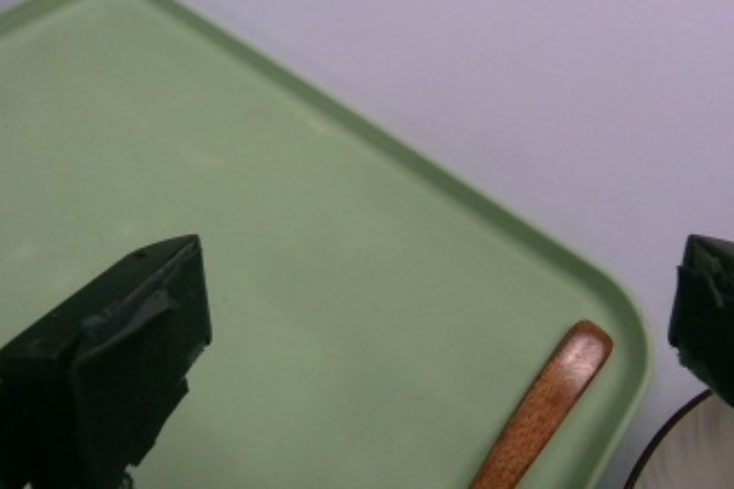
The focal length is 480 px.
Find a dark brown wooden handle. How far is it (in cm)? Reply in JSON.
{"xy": [582, 352], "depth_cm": 17.7}
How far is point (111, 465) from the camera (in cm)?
6.2
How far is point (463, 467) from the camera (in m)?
0.161
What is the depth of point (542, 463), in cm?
16.2
